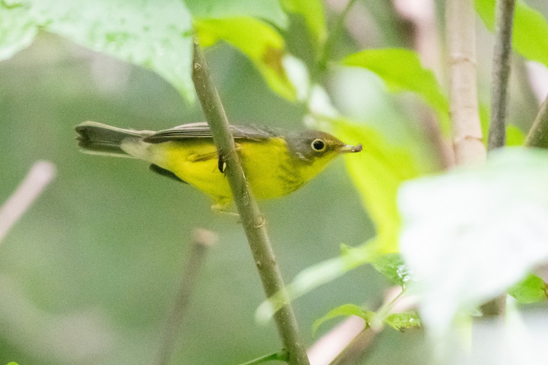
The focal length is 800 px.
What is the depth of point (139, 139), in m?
0.408
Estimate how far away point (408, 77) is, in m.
0.294
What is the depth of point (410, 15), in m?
0.401
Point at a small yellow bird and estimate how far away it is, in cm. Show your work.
Position in the image: (202, 161)
Edges: (80, 145), (360, 150)
Span in the image = √((360 − 80)² + (150 − 145)²) = 280 px
Real span ≈ 14.2 cm
Depth = focal length × real span / span in the image = 800 × 14.2 / 280 = 40.6 cm
